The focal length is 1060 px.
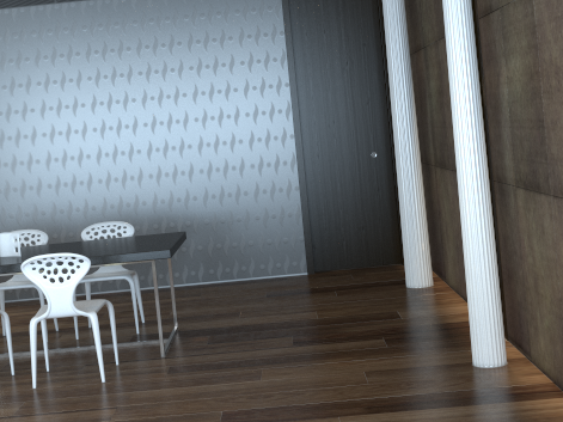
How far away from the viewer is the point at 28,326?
8.85 metres

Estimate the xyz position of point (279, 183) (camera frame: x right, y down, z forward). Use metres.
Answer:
(-0.03, -0.27, 10.33)

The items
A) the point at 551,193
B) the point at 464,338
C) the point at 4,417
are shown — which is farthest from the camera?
the point at 464,338

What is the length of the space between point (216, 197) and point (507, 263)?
4.36m

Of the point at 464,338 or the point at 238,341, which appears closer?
the point at 464,338

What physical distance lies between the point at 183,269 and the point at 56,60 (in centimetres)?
239

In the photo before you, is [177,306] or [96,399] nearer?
[96,399]

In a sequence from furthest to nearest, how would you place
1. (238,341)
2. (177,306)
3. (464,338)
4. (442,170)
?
(177,306) → (442,170) → (238,341) → (464,338)

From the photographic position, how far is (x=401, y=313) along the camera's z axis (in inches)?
312

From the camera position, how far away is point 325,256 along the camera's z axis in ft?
34.4

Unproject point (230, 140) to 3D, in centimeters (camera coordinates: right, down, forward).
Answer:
(-50, -69, 1029)

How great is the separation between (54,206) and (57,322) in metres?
1.73

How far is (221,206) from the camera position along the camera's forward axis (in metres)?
10.3

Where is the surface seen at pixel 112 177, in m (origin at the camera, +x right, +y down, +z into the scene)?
(-1.65, -0.33, 10.32)

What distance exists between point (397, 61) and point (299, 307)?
221cm

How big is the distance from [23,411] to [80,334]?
229 centimetres

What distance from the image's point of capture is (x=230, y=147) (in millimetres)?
10297

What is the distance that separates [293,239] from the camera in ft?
34.1

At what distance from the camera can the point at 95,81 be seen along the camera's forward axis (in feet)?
33.6

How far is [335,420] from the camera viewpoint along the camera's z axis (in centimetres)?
530

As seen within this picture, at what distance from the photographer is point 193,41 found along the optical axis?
10215mm

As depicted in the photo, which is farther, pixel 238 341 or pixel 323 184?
pixel 323 184

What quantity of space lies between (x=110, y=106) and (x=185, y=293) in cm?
198
